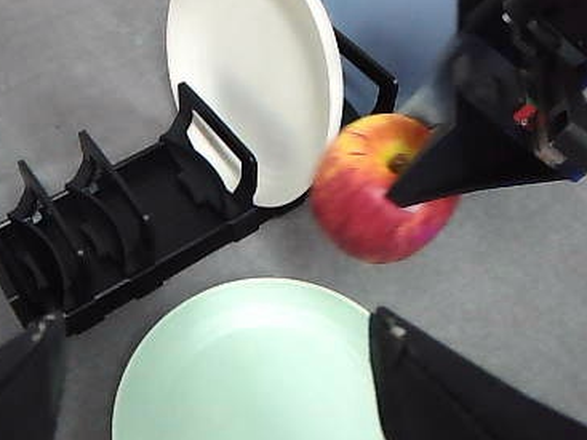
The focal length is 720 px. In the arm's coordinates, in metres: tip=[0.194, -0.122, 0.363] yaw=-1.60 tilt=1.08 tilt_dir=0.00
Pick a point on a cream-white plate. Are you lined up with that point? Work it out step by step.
Cream-white plate: at (253, 68)
Going straight down, the gripper lands: below the picture
Gap right in the picture ≈ 0.011 m
Gap up in the picture ≈ 0.368 m
Picture right, in the arm's axes = (cos(yaw), sin(yaw)) = (cos(-1.60), sin(-1.60)) = (-0.029, -1.000)
Picture up, in the arm's axes = (-sin(yaw), cos(yaw)) = (1.000, -0.029)
Move = gap right · picture right + gap up · picture up = 0.011 · (-0.029, -1.000) + 0.368 · (1.000, -0.029) = (0.368, -0.022) m
Goal = tip + move = (0.194, -0.122) + (0.368, -0.022) = (0.562, -0.144) m
Length of the move = √(0.368² + (-0.022)²) = 0.369 m
Lined up (within 0.02 m)? 0.369 ≥ 0.02, so no
